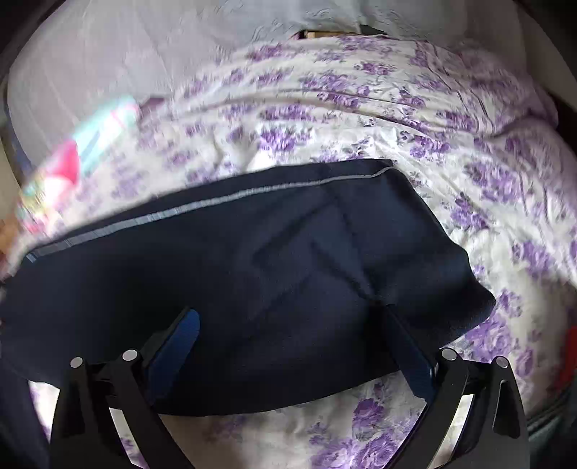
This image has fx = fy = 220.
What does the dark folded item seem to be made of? It seems to be made of soft fabric.
As seen in the photo, which lies farther from the camera: pixel x=243, y=283 or pixel x=426, y=161? Measured from the camera, the farther of pixel x=243, y=283 and pixel x=426, y=161 is pixel x=426, y=161.
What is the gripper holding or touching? The gripper on the right seems to be touching the dark cloth, but it isn't clear that either one is gripping anything.
Kindly provide the distance between the spot located at x=234, y=271 and pixel x=112, y=185. The distance from the spot located at x=234, y=271 to pixel x=112, y=185 is 30.1 centimeters.
How far into the scene is the spot located at x=234, y=271, counting from the camera? Judging by eye, the spot located at x=234, y=271 is 11.8 centimeters from the camera.
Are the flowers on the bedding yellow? No, they're purple.
How far into the scene is pixel x=411, y=151, counting from the camera? Seen from the camera, pixel x=411, y=151 lies at a depth of 16.3 centimeters.
